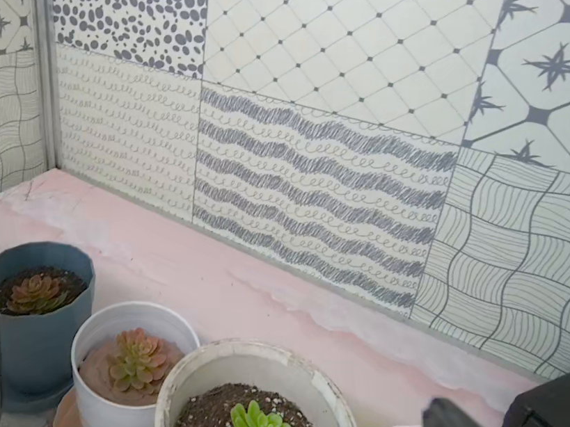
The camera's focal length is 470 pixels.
The camera is separated from point x=553, y=197 by 669 mm.
Between the blue pot located at x=43, y=338 and point x=273, y=126, the nearer to the camera turns out to be the blue pot located at x=43, y=338.
The range from the camera to point x=9, y=1 is 798 mm.
Point x=227, y=51 lies at roughly 755 mm from the camera.
